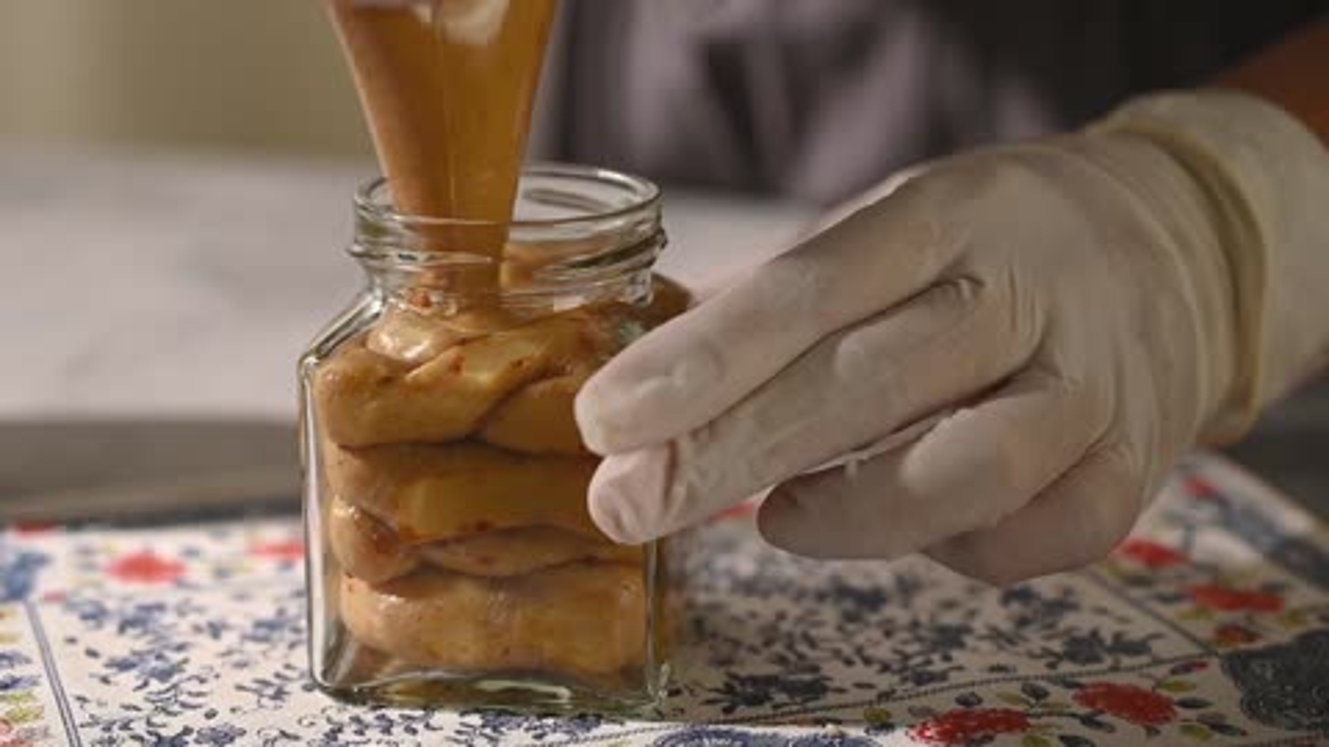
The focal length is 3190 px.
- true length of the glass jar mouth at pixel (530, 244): 60 millimeters
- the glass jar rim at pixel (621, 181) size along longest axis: 59 millimeters
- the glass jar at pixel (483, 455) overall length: 103 millimeters
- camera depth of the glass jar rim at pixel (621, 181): 646 millimeters
